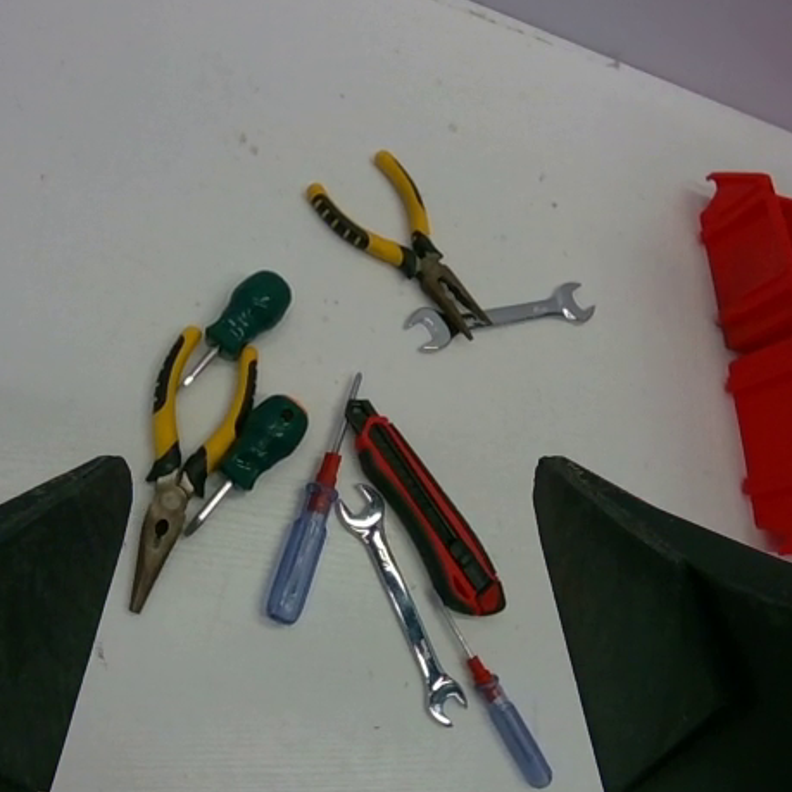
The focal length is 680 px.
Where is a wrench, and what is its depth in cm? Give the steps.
Location: (364, 525)
Edge pixels: (362, 511), (447, 698)
Apparent span = √((447 - 362)² + (698 - 511)²) = 205 px
Physical span ≈ 12.0 cm
Distance = focal length · physical span / apparent span = 680 · 12.0 / 205 = 39.8 cm
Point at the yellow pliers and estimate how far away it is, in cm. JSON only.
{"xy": [418, 257], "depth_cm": 48.1}
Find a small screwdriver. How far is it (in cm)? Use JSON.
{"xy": [304, 546], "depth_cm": 38.2}
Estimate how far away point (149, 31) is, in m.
0.474
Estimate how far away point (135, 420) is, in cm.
38.4
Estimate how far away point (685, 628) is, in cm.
8.2
